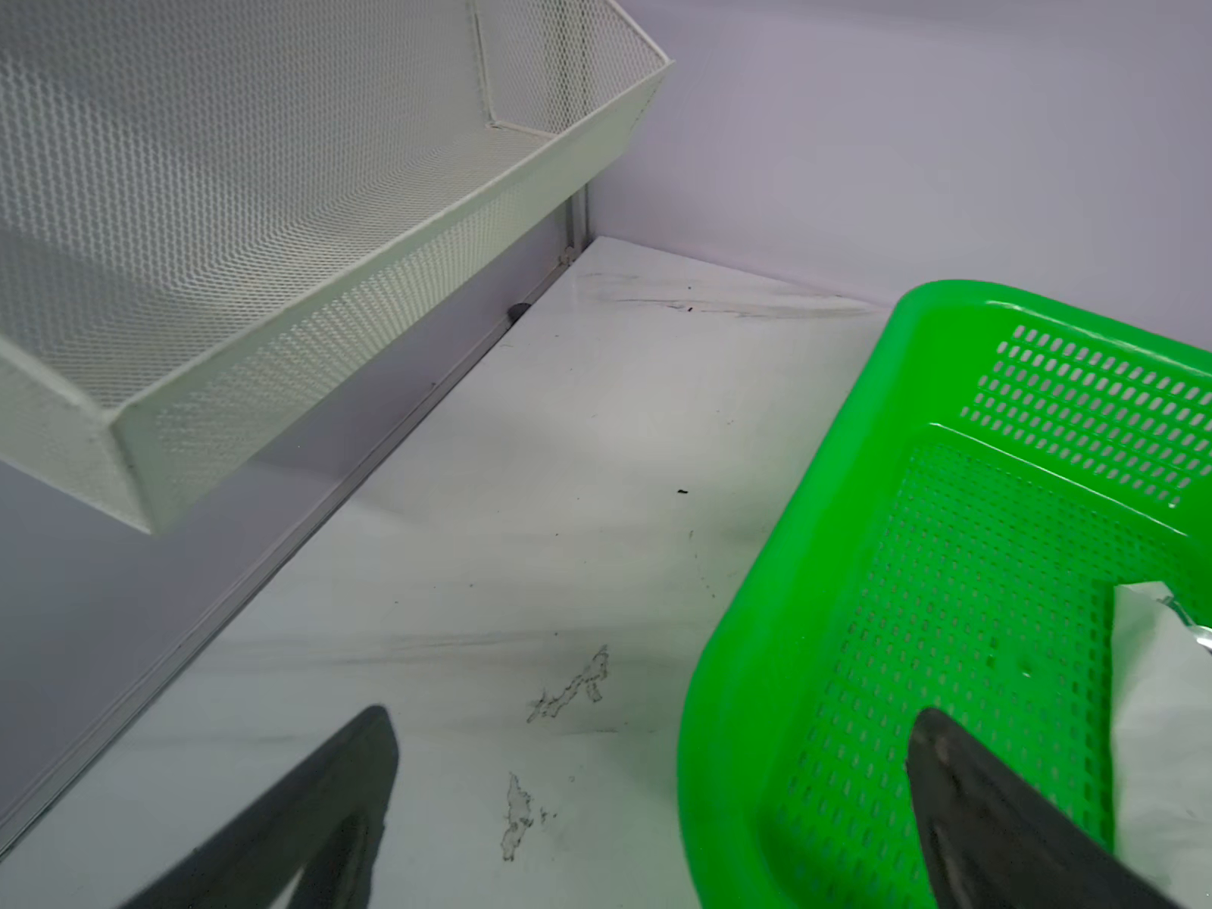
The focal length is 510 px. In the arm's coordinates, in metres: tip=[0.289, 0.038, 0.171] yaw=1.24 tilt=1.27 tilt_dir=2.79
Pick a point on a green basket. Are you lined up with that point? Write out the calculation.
Green basket: pixel (1052, 456)
Going straight down, the gripper lands at: (630, 890)
Gap right in the image ≈ 0.282 m
Gap up in the image ≈ 0.213 m
Image right, in the arm's axes = (cos(yaw), sin(yaw)) = (cos(1.24), sin(1.24)) = (0.325, 0.946)
Image up, in the arm's axes = (-sin(yaw), cos(yaw)) = (-0.946, 0.325)
Move = gap right × image right + gap up × image up = 0.282 × (0.325, 0.946) + 0.213 × (-0.946, 0.325) = (-0.110, 0.336) m
Goal = tip + move = (0.289, 0.038) + (-0.110, 0.336) = (0.179, 0.374) m
Distance to move = √((-0.110)² + 0.336²) = 0.354 m
Lined up (within 0.02 m)? 0.354 ≥ 0.02, so no
